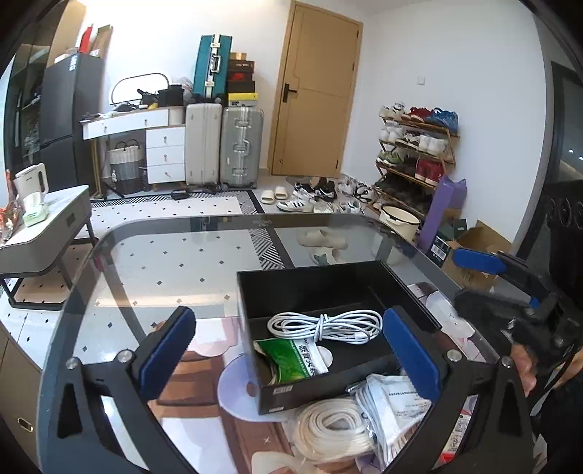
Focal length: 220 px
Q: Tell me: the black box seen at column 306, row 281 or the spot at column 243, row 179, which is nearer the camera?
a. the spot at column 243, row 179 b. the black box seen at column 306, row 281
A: b
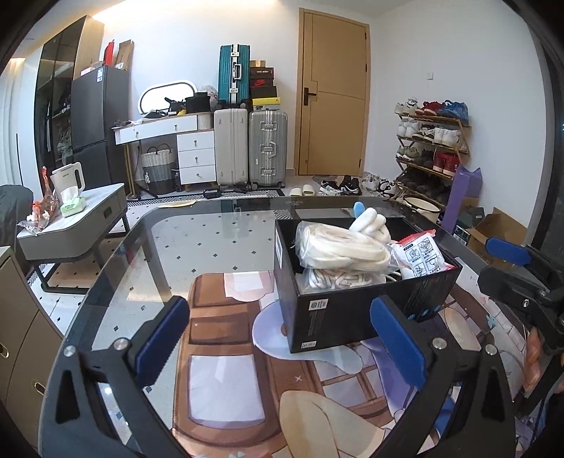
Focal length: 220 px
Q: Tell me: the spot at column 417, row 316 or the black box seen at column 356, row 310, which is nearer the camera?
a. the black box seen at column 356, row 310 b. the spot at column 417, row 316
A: a
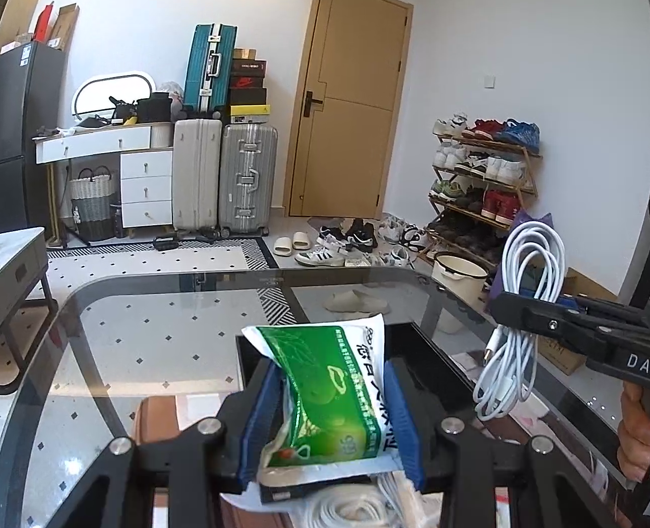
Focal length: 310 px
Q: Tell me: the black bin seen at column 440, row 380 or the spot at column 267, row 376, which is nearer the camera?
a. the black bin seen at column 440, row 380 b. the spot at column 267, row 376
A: b
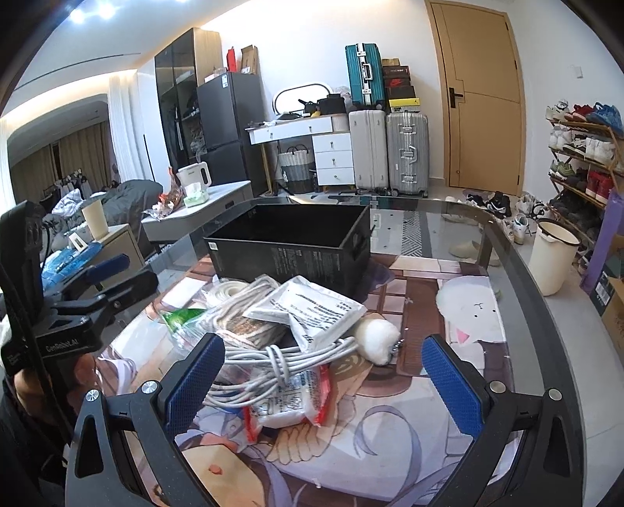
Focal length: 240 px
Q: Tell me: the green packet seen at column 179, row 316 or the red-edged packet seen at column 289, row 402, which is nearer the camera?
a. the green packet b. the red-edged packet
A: b
